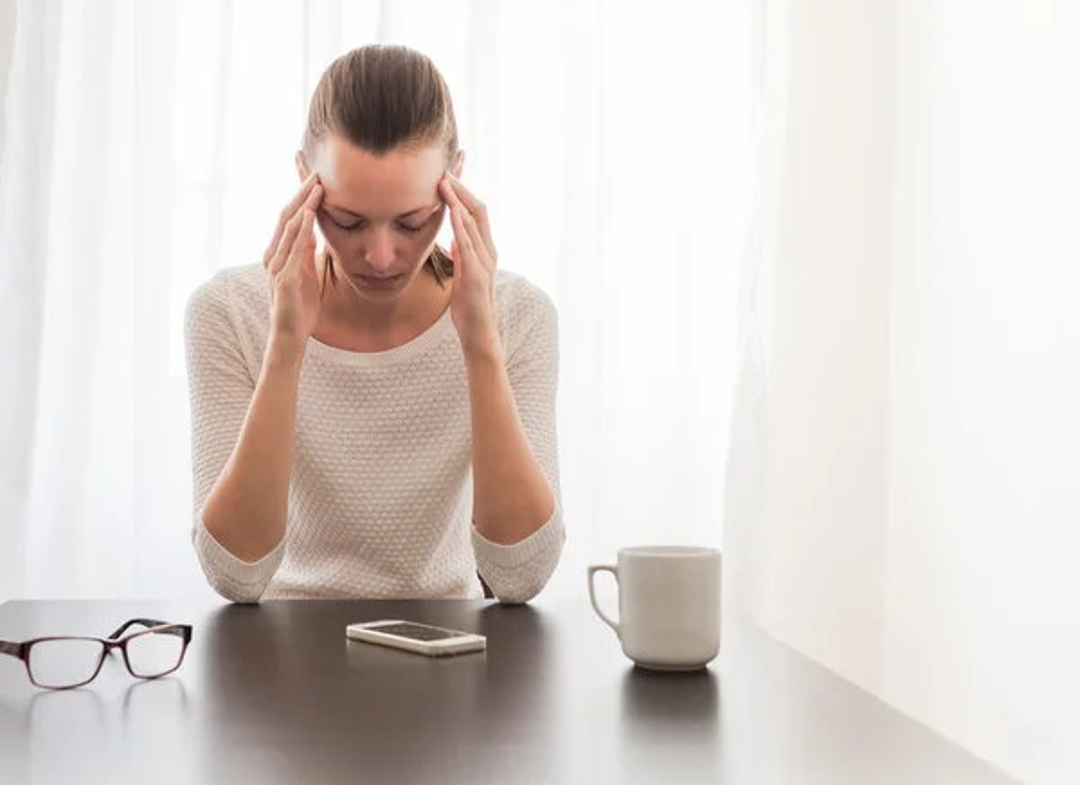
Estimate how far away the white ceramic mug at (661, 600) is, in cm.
85.9
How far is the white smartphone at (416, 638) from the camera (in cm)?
93.1
